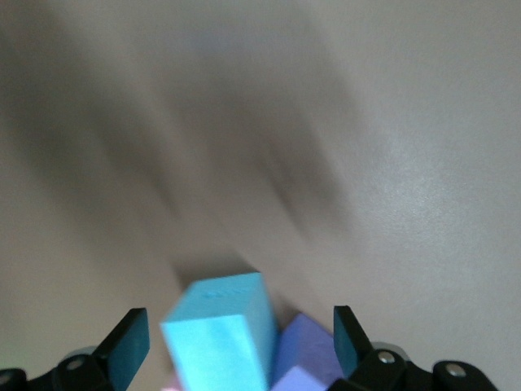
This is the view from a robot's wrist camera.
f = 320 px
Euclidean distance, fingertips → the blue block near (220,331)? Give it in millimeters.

About 52 millimeters from the blue block near (220,331).

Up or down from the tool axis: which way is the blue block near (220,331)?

To aim directly at the blue block near (220,331), the end effector must shift, in its own frame, down.

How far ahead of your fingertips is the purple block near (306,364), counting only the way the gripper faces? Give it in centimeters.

I'd say 3.4 centimeters.

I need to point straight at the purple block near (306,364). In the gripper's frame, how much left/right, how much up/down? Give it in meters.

The gripper should go 0.040 meters to the right and 0.054 meters down.

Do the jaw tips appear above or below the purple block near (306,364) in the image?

In the image, the jaw tips are above the purple block near (306,364).

